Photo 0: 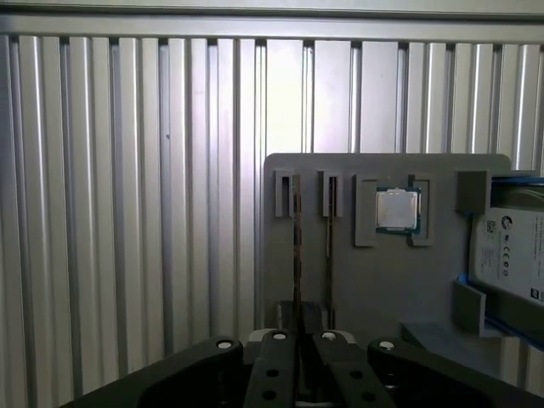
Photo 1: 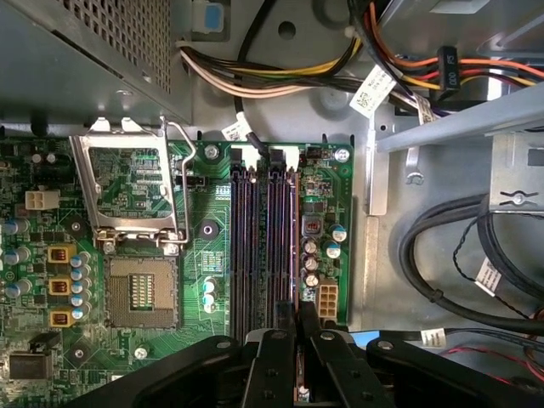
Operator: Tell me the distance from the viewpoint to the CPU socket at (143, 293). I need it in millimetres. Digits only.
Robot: 192
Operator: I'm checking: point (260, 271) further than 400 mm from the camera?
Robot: no
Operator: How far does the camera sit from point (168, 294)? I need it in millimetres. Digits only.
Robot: 190
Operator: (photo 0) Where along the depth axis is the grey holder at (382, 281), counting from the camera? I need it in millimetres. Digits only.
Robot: 281
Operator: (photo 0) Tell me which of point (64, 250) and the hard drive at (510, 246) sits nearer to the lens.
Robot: hard drive at (510, 246)
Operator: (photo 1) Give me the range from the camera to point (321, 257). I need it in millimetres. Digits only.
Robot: 189
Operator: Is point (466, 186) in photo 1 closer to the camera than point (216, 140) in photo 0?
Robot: yes
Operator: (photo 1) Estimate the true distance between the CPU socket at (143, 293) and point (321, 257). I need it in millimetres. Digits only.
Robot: 104
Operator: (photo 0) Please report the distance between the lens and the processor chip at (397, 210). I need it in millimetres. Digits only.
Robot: 268
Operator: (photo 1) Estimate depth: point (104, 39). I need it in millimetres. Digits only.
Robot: 92
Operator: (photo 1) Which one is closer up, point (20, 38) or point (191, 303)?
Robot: point (20, 38)
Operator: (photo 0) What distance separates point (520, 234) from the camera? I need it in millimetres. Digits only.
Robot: 223
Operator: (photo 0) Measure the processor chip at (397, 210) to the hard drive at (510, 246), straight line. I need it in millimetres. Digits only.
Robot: 79
